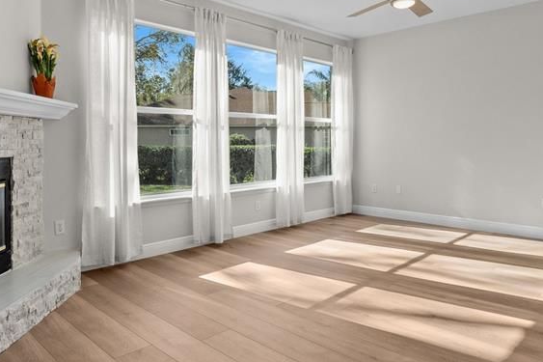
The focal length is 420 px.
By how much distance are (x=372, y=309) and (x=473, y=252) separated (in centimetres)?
207

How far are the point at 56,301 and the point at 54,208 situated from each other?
0.92 meters

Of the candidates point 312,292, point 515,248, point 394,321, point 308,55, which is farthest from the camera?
point 308,55

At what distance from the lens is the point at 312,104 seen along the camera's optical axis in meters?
6.20

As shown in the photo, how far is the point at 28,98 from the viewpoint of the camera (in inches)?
109

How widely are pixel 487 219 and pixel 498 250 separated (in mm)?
1053

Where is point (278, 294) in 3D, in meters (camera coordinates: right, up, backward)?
(0.04, -0.84, -3.27)

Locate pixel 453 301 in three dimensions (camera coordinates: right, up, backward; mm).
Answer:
(1289, -842, -3156)

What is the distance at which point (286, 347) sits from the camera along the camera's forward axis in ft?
8.05

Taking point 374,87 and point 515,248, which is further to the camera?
point 374,87

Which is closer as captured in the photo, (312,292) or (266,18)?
(312,292)

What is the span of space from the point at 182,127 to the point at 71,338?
8.18 ft

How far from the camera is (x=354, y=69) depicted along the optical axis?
675cm

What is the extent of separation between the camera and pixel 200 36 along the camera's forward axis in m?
4.46

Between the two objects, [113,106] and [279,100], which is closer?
[113,106]

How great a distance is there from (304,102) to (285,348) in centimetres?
410

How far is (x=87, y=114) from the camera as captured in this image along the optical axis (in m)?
3.63

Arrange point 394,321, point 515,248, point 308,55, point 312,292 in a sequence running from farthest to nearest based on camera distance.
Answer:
1. point 308,55
2. point 515,248
3. point 312,292
4. point 394,321

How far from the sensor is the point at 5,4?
2911 mm

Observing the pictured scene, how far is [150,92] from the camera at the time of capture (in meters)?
4.21

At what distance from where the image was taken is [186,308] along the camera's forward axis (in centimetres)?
299

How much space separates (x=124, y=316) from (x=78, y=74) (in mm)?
2149

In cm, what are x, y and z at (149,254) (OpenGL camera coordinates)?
(-125, -72, -428)
